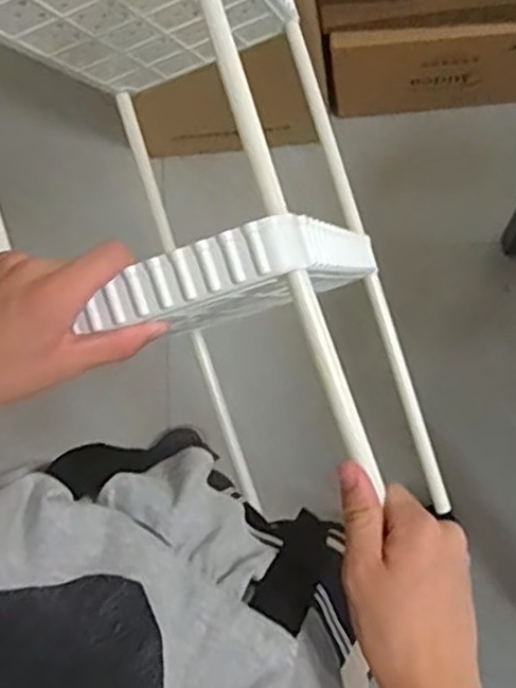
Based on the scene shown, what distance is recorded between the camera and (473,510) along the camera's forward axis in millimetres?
1416

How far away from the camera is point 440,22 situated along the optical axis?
48.77 inches

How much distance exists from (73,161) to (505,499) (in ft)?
3.721

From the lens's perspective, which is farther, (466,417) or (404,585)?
(466,417)

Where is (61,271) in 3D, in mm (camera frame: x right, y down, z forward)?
(-103, -39, 407)

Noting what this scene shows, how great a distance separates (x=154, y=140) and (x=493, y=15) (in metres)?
0.707

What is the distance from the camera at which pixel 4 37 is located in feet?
1.769

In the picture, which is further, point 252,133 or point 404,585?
point 252,133

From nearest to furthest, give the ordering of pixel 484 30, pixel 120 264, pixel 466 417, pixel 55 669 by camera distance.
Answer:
pixel 55 669
pixel 120 264
pixel 484 30
pixel 466 417

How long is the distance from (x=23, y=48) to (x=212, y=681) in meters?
0.458

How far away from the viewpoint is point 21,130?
5.206 feet

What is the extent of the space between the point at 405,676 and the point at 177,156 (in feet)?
4.340

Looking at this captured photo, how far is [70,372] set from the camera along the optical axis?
1.399ft

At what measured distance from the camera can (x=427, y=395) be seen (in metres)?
1.515

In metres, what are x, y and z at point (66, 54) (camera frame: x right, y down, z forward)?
(-0.150, -0.230, 0.595)

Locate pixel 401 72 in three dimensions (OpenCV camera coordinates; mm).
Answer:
(279, -528, 1382)

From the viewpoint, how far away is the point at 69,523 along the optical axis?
15.37 inches

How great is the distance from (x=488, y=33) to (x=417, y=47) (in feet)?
0.426

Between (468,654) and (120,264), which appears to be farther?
(120,264)

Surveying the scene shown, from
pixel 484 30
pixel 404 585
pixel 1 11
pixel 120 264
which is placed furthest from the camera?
pixel 484 30

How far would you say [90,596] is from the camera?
0.369 m

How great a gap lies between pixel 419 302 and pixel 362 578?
1.241 m

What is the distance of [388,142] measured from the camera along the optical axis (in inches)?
62.84
